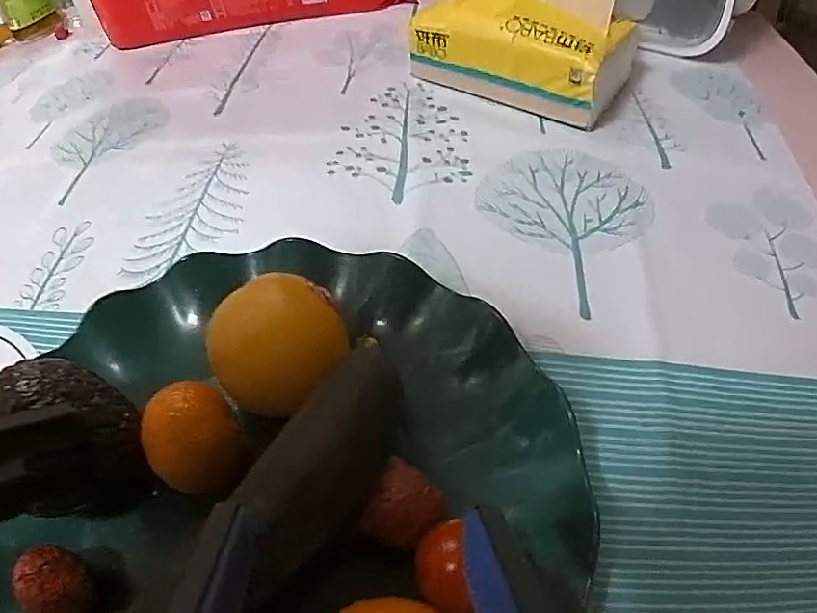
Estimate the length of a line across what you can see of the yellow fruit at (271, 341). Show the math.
Real size: about 5.0 cm
Opposite edges: (225, 388), (323, 290)
Size in pixels = sqrt((323 - 225)^2 + (388 - 290)^2) = 139 px
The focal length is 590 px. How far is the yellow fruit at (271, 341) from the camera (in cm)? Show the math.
Depth = focal length * real size / size in pixels = 590 * 5.0 / 139 = 21.2 cm
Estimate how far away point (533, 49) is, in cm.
30.6
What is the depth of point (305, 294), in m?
0.209
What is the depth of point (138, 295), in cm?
25.4
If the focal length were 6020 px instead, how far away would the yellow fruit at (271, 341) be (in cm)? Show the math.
Depth = focal length * real size / size in pixels = 6020 * 5.0 / 139 = 216.5 cm
